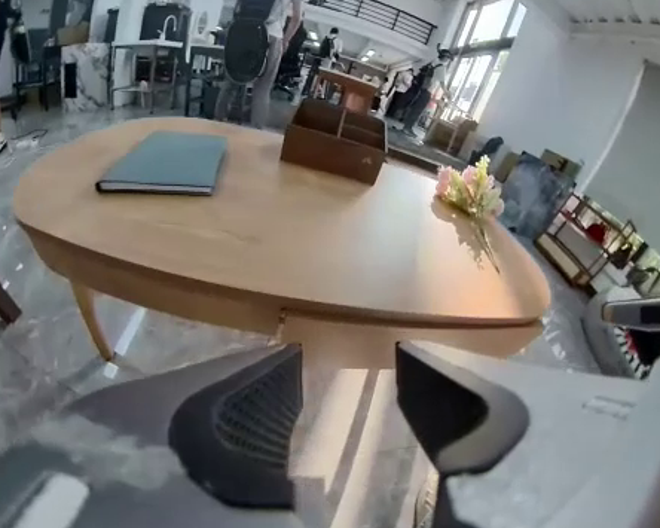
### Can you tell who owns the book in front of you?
No, the photo doesn't show who the book belongs to.

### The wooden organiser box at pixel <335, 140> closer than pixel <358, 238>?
no

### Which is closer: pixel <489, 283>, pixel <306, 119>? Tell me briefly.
In the comparison between pixel <489, 283> and pixel <306, 119>, the closer to the camera is pixel <489, 283>.

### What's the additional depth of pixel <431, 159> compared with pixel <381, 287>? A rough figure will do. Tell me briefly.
Along the optical axis, pixel <431, 159> is offset behind pixel <381, 287> by 2059mm.

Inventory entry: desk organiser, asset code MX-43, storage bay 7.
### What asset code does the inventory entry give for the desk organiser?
MX-43

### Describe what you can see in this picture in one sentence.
A light wooden table with rounded ends holds a blue-green book, a dark brown wooden box with compartments and a small bunch of pink and pale yellow flowers, with my two black gripper fingers in front and people in a bright, busy room behind.

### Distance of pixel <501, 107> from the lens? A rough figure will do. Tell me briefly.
From the viewpoint of this photo, pixel <501, 107> is 2336mm away.

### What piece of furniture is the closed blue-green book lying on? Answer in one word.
Table

